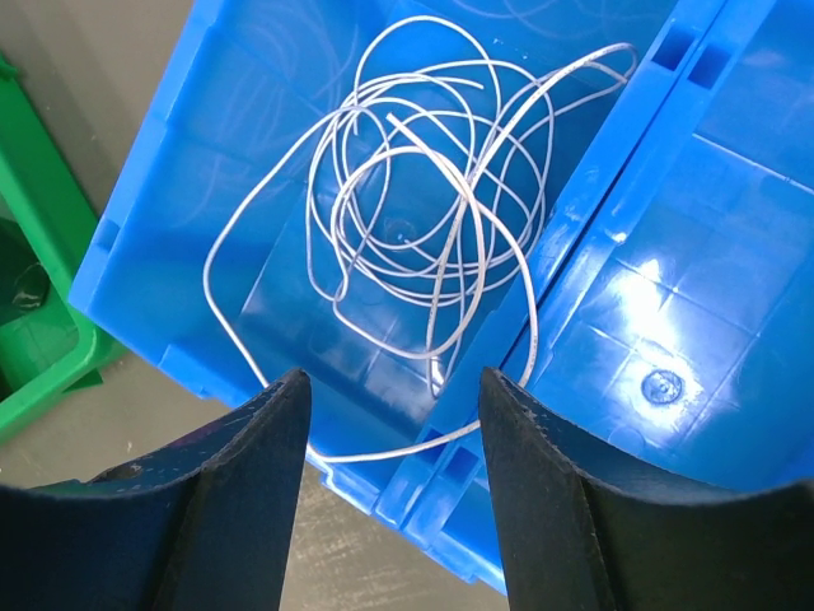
**How far is it, along the gripper's heading, from the fingertips to the blue bin at pixel (258,69)?**
Around 122mm forward.

**Are my fingertips within 440mm of the green tray at pixel (52,349)?**
Yep

**Which way is the blue bin at pixel (258,69) from the gripper, left or right?**
Left, no doubt.

